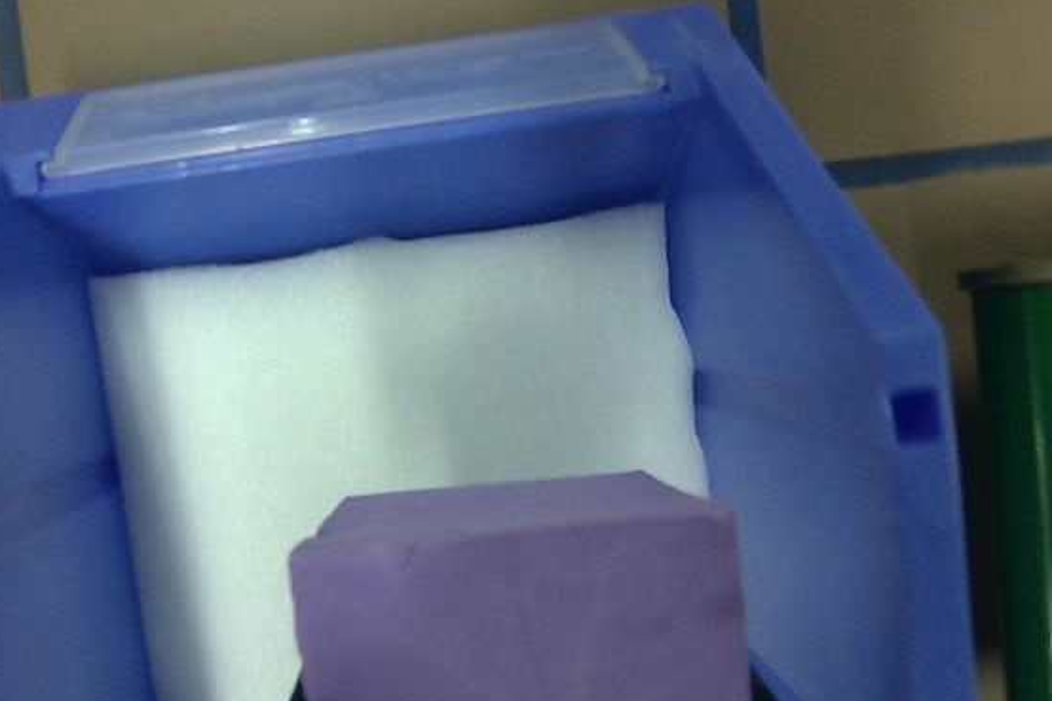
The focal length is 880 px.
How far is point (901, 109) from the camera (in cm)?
29.5
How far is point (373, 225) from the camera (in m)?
0.26
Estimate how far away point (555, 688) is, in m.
0.11
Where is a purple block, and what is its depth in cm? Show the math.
Pixel: (526, 648)
Edges: (305, 663), (745, 640)
Span in the image = sqrt((745 - 305)**2 + (663 - 640)**2) = 441 px
Physical span ~ 5.5 cm
Depth = focal length * physical span / span in the image = 880 * 5.5 / 441 = 11.0 cm
